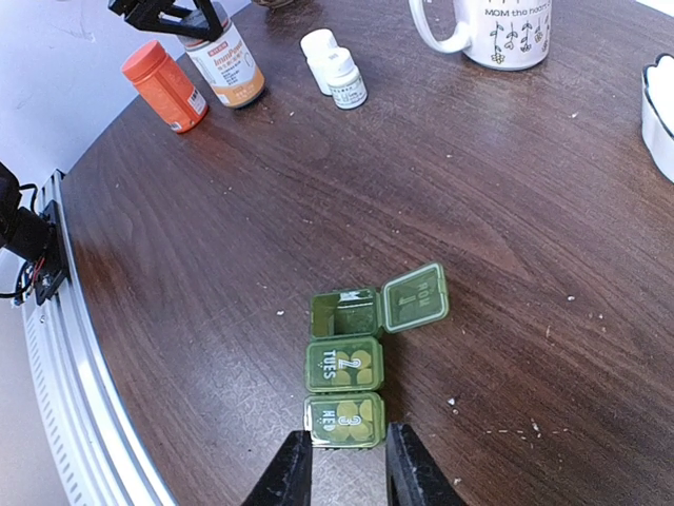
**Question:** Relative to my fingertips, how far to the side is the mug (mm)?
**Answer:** Right: 126mm

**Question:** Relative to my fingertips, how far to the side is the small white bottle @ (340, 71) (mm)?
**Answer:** Left: 3mm

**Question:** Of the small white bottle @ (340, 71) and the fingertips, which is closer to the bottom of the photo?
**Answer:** The fingertips

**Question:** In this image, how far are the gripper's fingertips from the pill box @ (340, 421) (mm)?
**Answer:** 78mm

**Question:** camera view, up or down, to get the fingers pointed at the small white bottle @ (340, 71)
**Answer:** Up

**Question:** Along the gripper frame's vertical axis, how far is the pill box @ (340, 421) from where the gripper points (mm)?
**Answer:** Down: 56mm

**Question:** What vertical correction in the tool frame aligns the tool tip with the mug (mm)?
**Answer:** Up: 153mm

